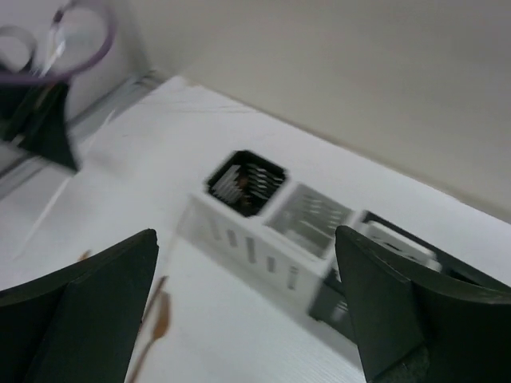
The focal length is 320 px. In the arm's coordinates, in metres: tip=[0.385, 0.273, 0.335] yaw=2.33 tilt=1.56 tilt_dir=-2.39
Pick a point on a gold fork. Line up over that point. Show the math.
Gold fork: pixel (160, 329)
Spot straight below the gripper: (256, 366)
Error right in the picture ≈ -0.126 m
Error up in the picture ≈ 0.045 m
Picture right, in the arm's axes = (cos(yaw), sin(yaw)) = (cos(2.33), sin(2.33)) = (-0.688, 0.725)
Picture up, in the arm's axes = (-sin(yaw), cos(yaw)) = (-0.725, -0.688)
Move = error right × picture right + error up × picture up = -0.126 × (-0.688, 0.725) + 0.045 × (-0.725, -0.688) = (0.054, -0.122) m
New position = tip + move = (0.385, 0.273) + (0.054, -0.122) = (0.439, 0.151) m
Length of the move = √(0.054² + (-0.122)²) = 0.133 m
Lined up already (within 0.02 m)? 0.133 ≥ 0.02, so no
